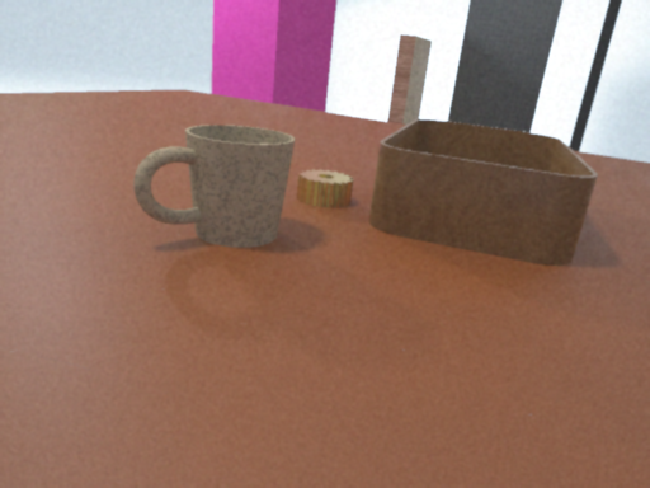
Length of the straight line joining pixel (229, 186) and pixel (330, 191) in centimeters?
13.9 centimeters

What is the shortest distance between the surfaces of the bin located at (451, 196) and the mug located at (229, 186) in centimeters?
7.6 centimeters

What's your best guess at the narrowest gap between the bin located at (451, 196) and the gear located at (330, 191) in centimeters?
2.6 centimeters

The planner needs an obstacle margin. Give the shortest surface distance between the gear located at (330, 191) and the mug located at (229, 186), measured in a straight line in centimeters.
6.9 centimeters

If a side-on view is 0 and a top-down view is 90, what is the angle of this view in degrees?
21°

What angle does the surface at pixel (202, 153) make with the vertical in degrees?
4°

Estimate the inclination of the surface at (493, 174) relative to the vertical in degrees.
0°

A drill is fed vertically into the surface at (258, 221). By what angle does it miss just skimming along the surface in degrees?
6°

